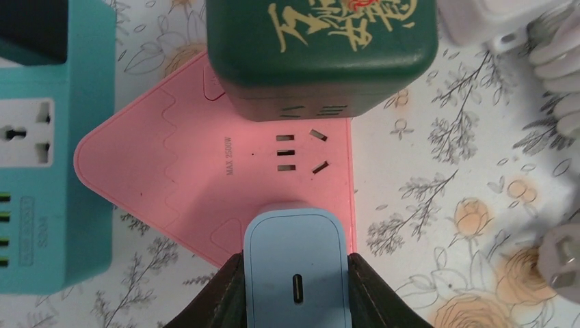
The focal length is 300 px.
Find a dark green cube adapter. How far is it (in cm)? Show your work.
Pixel: (321, 51)
Edges: (210, 60), (433, 60)
Size in pixels = 433 - 210 = 223 px
True size ≈ 5.3 cm
Depth = focal length * true size / size in pixels = 300 * 5.3 / 223 = 7.1 cm
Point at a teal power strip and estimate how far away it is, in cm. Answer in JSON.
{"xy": [48, 157], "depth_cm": 14.2}
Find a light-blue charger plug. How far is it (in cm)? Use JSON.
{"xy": [295, 270], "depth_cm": 7.9}
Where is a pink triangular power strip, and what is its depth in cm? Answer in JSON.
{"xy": [178, 178], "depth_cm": 12.0}
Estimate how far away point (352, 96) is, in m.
0.09
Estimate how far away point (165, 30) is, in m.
0.17
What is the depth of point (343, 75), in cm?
7.0
